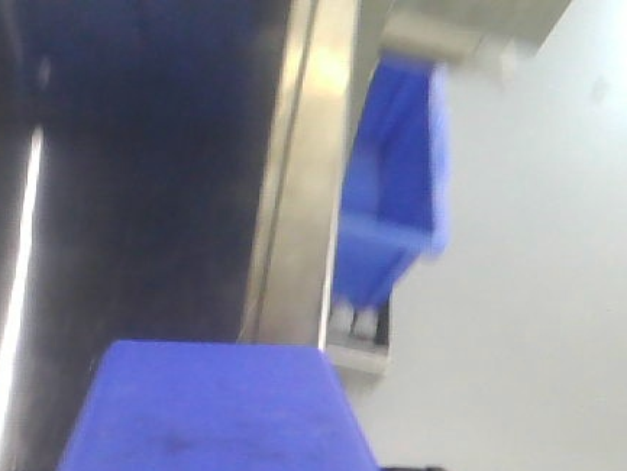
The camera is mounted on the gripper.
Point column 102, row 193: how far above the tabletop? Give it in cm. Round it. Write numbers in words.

zero centimetres

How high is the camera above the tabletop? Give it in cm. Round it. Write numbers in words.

twenty-seven centimetres

